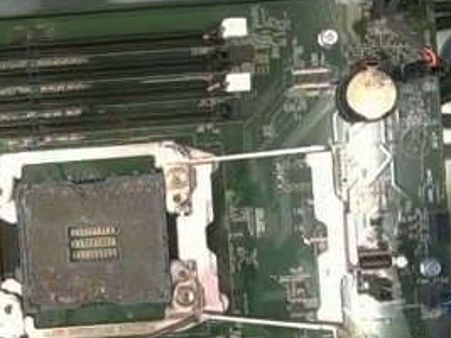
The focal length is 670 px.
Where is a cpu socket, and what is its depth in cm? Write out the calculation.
Position in the image: (95, 228)
Endpoints: (86, 147), (99, 336)
Size in pixels = √((99 - 86)² + (336 - 147)²) = 189 px
Physical size ≈ 7.6 cm
Depth = focal length × physical size / size in pixels = 670 × 7.6 / 189 = 26.9 cm
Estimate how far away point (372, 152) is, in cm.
27.0
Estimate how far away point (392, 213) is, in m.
0.271
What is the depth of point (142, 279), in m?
0.267
